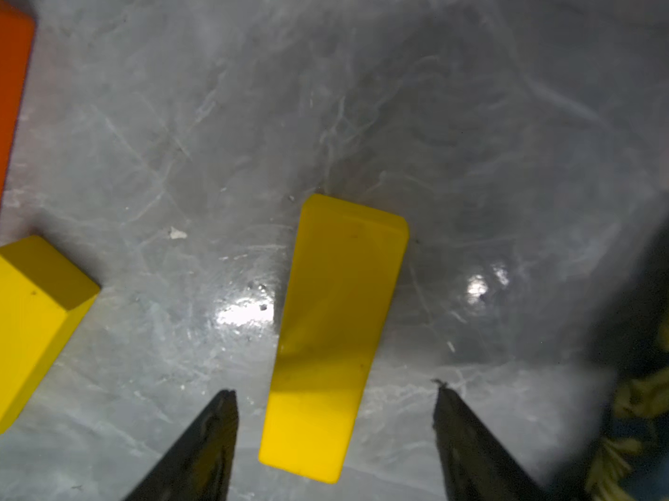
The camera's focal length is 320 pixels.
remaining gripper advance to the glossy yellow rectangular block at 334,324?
0.3 in
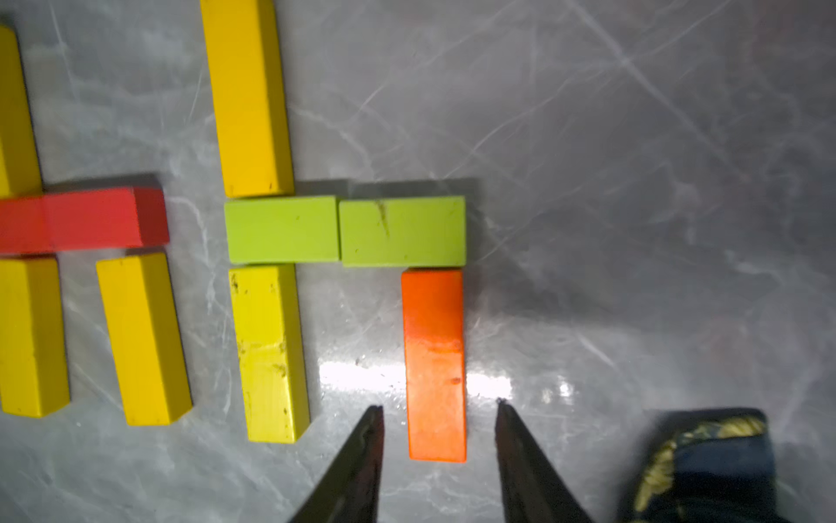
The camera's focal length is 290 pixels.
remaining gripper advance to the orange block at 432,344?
1.8 in
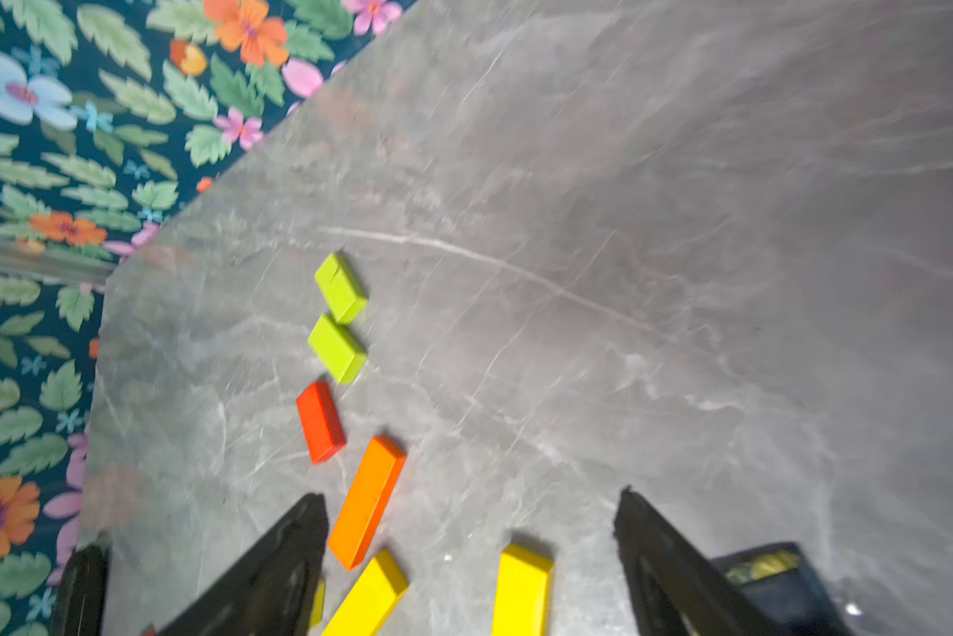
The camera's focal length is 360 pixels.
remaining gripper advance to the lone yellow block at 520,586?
2.3 in
